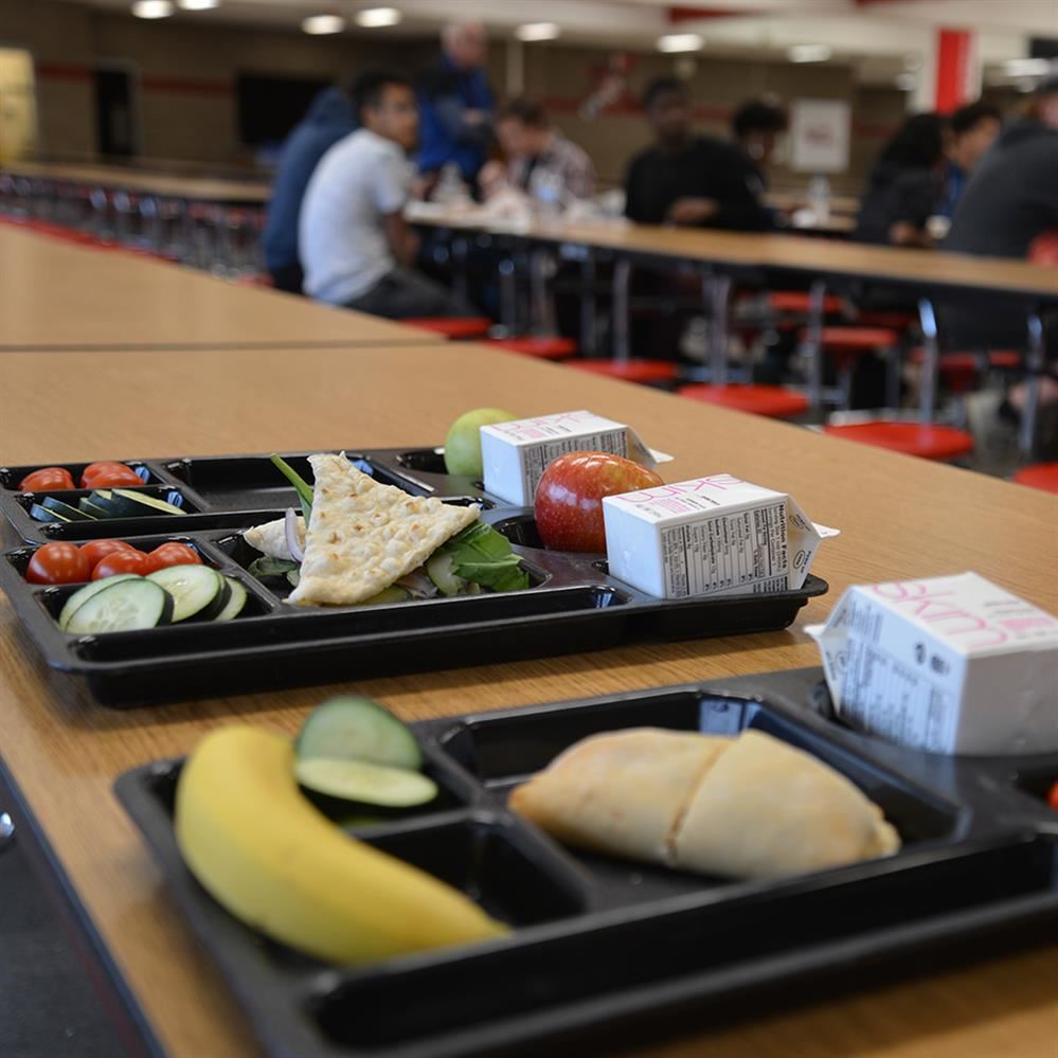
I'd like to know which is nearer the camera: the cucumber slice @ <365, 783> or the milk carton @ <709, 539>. The cucumber slice
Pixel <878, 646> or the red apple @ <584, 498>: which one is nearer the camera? Pixel <878, 646>
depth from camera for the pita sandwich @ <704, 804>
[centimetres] 78.0 cm
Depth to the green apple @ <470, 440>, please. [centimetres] 128.6 cm
